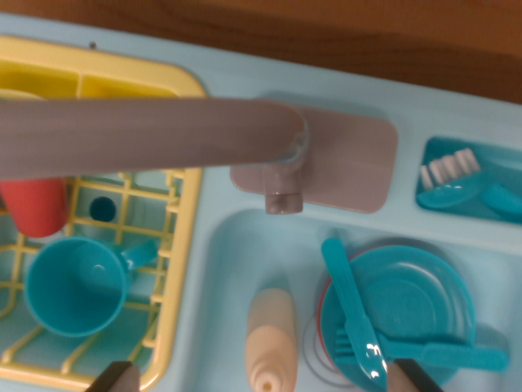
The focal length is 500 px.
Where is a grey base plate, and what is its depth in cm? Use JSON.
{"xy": [351, 163], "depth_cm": 26.0}
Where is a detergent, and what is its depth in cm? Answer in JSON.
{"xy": [271, 343], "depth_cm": 26.3}
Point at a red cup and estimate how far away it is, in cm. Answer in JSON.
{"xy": [34, 206], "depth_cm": 29.7}
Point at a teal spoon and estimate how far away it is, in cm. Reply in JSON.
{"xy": [432, 355], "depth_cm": 32.5}
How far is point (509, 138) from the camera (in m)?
0.28
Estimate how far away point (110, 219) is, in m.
0.34
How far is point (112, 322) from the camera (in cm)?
33.9
